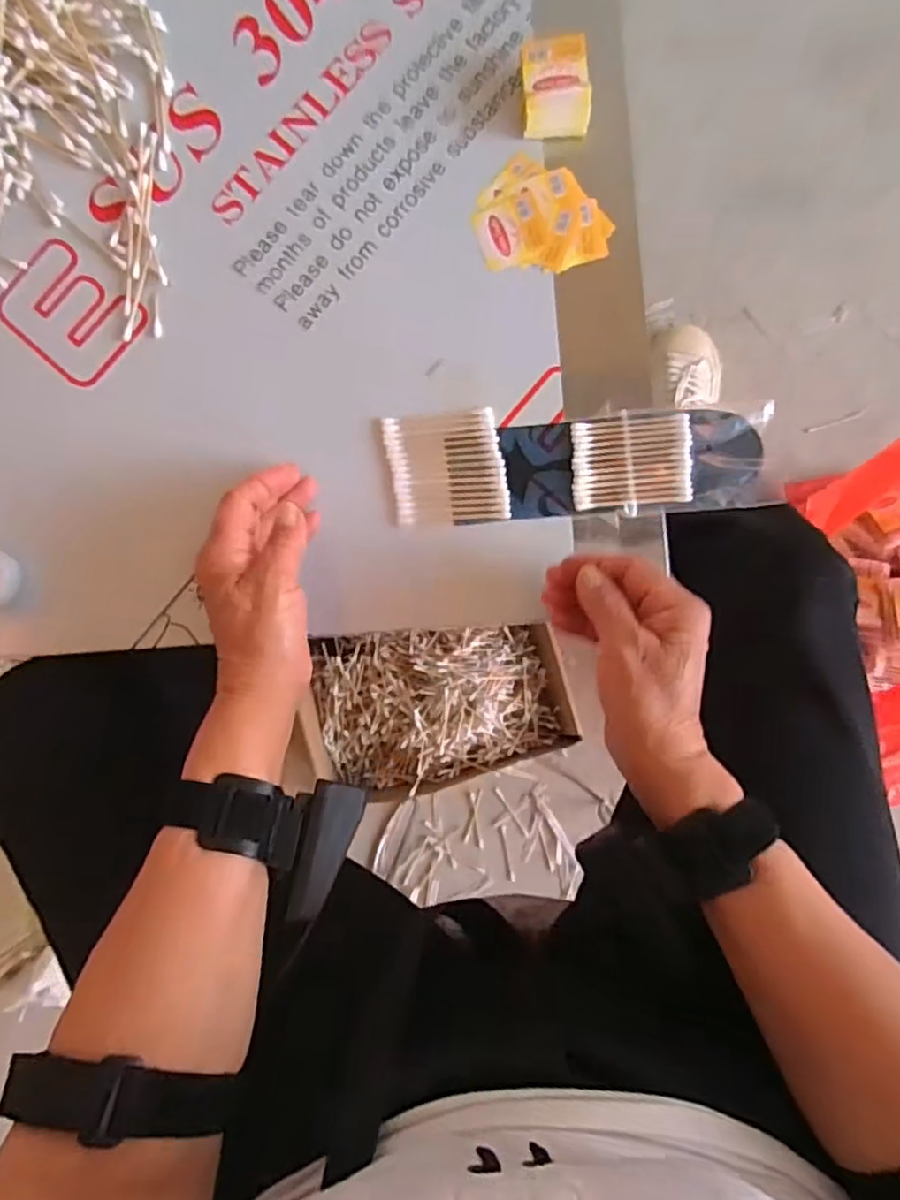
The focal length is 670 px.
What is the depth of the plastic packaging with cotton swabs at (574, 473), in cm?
42.2
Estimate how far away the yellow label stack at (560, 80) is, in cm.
42.0
